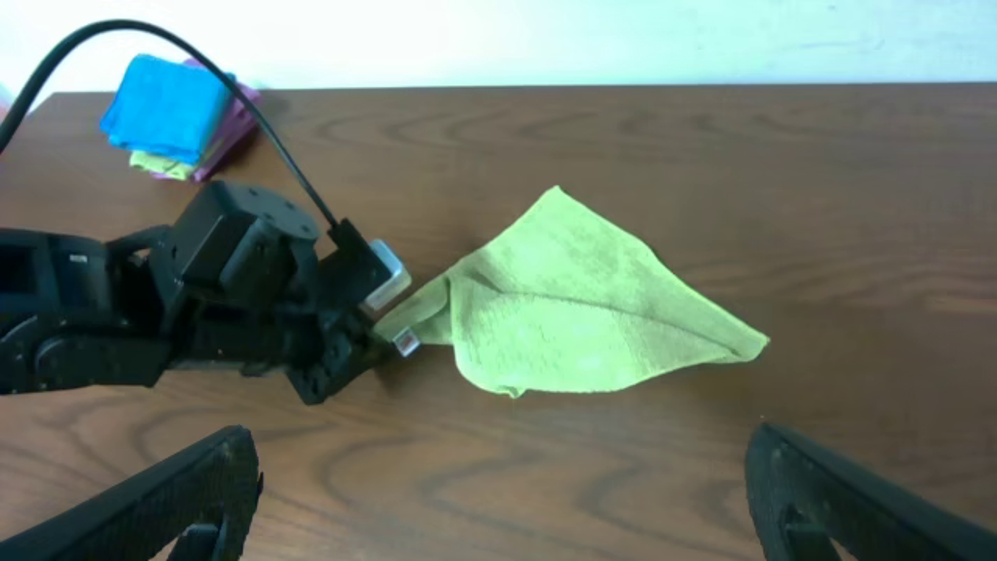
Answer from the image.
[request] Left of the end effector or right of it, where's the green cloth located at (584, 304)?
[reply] right
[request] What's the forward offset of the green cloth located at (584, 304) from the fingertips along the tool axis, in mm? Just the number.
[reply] 364
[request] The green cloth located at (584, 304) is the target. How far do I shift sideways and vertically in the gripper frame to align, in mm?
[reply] right: 85; down: 155
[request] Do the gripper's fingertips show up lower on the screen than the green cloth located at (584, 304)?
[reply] yes
